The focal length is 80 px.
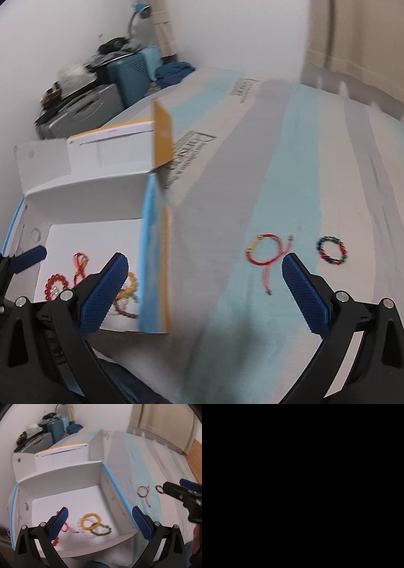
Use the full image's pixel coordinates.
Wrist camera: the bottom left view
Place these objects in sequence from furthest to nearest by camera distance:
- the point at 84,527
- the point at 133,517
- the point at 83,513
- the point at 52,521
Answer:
the point at 83,513
the point at 84,527
the point at 133,517
the point at 52,521

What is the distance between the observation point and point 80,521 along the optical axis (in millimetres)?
242

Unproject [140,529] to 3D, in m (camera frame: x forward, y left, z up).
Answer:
(0.075, -0.048, -0.052)

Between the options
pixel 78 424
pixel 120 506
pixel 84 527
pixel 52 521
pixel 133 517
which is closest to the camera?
pixel 52 521

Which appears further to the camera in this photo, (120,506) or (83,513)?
(83,513)

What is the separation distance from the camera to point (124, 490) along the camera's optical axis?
13.39 inches

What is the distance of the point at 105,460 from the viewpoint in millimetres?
477

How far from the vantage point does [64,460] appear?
413 mm

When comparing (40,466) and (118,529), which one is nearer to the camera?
(118,529)

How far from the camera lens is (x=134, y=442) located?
76.8cm

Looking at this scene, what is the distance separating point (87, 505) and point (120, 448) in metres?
0.567

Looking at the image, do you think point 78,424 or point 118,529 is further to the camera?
point 78,424

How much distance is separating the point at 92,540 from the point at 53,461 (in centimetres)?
44.7

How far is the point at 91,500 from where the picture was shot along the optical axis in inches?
11.69

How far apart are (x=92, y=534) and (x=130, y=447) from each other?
76.6cm

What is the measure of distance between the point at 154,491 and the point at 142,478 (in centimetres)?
10.3

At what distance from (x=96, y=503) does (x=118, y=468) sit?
251 mm

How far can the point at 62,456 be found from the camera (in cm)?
39.9

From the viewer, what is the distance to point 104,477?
26.8cm

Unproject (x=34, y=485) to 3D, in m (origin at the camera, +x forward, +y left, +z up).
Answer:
(0.218, 0.243, 0.000)

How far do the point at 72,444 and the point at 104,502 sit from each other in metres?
0.371

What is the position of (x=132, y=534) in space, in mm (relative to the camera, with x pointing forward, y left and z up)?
(135, -67, -103)
